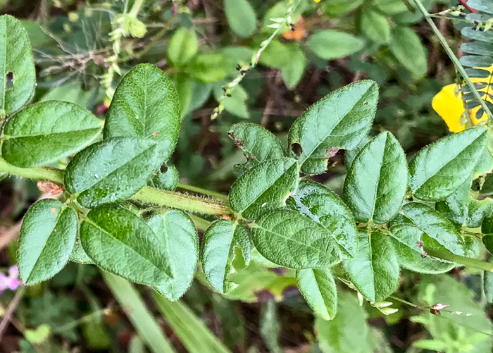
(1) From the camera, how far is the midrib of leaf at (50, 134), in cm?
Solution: 14.6 centimeters, roughly.
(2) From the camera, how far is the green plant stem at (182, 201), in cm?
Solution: 15.7 centimeters, roughly.
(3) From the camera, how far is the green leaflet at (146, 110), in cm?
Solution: 15.9 centimeters, roughly.
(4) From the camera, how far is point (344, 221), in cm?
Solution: 15.6 centimeters, roughly.
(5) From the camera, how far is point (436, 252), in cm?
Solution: 16.3 centimeters, roughly.
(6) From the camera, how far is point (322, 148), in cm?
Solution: 17.0 centimeters, roughly.
